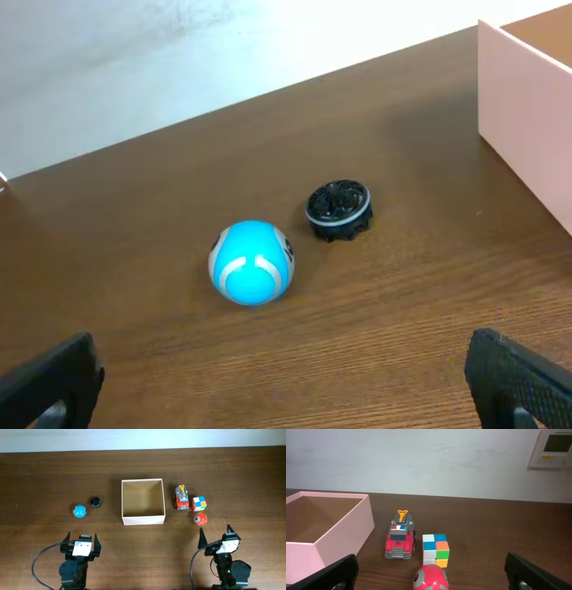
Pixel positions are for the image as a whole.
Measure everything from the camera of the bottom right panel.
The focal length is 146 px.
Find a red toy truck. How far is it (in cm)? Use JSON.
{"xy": [400, 540], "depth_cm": 30.4}
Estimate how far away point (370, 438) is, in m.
0.54
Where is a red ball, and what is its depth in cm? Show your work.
Location: (430, 578)
Opposite edges: (414, 577), (447, 577)
Size in the image = 447 - 414 = 33 px
Actual size ≈ 5.1 cm
Distance from the camera = focal length · actual size / size in the image = 146 · 5.1 / 33 = 22.6 cm
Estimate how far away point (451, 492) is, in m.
0.61
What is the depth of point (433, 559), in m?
0.29
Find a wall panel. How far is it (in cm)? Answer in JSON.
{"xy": [553, 447], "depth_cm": 49.1}
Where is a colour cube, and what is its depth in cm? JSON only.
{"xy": [435, 549], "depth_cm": 27.8}
